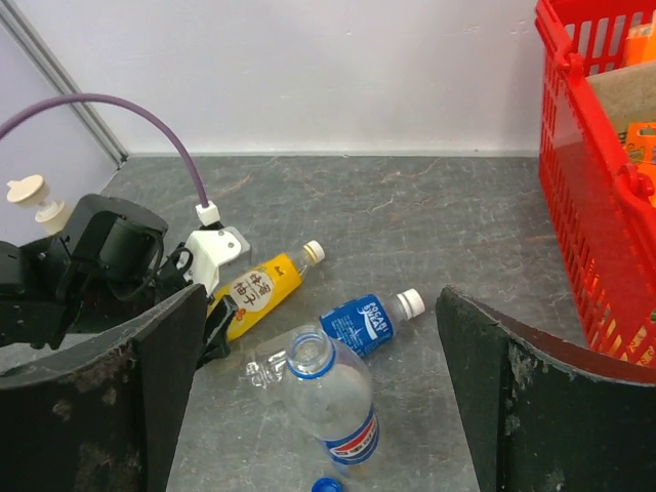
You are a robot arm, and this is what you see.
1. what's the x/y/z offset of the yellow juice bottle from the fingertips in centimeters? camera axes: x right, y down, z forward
(-7.9, 3.5, 34.8)
